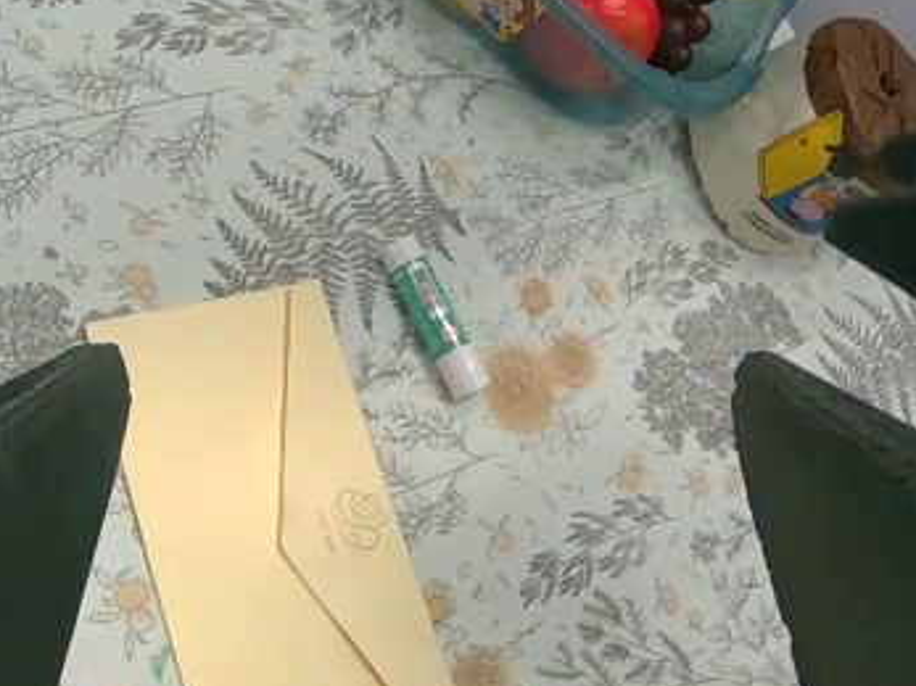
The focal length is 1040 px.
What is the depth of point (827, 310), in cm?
67.4
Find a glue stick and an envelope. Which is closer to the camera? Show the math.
Glue stick: pixel (423, 299), depth ~ 50.0 cm
Envelope: pixel (289, 594), depth ~ 42.3 cm
Comparison: 42.3 < 50.0
Answer: envelope
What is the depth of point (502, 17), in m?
0.57
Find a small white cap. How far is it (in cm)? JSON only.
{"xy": [465, 373], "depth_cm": 49.7}
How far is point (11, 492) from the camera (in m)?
0.11
